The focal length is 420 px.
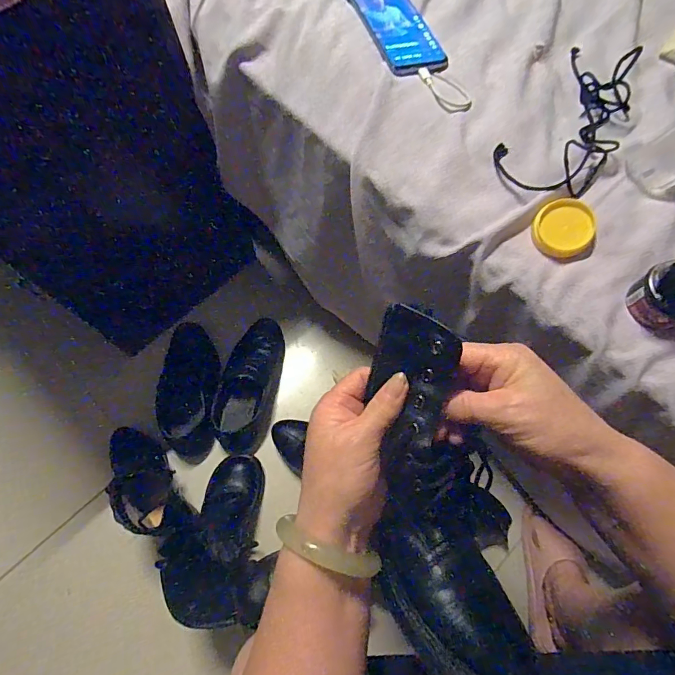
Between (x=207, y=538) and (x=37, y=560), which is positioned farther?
(x=37, y=560)

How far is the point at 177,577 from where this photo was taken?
0.595 meters

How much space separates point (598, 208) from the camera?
0.420m

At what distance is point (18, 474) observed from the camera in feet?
2.441

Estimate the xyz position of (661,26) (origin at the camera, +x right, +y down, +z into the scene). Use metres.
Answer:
(0.396, -0.377, 0.532)

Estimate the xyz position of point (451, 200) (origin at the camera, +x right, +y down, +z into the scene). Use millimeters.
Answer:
(121, -143, 451)

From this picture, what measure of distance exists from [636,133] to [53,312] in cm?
92.9

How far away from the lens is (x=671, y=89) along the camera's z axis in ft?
1.592

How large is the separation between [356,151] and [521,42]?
0.785ft

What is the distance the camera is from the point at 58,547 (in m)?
0.761

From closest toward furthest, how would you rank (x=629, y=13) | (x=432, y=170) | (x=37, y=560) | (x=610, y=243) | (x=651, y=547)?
(x=651, y=547), (x=610, y=243), (x=432, y=170), (x=629, y=13), (x=37, y=560)

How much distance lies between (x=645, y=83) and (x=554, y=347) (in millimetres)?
333

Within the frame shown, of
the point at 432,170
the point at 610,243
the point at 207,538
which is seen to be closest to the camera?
the point at 610,243

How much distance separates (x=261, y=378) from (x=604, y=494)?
65.9cm

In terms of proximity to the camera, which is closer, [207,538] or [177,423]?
[207,538]

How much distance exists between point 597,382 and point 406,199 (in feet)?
0.886

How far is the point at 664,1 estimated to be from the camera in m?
0.573

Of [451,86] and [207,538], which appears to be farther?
[207,538]

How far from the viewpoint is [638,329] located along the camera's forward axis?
386mm

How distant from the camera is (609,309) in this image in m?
0.395

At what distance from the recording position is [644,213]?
41.7 cm

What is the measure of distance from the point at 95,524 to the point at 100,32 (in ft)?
2.829

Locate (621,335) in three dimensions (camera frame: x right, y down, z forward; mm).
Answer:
(266, 0, 389)
